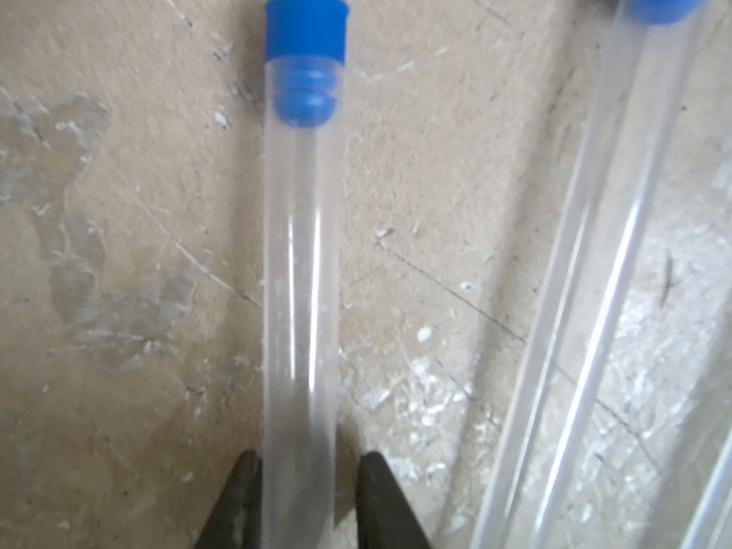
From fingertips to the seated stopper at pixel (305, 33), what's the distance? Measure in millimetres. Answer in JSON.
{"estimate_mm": 84}
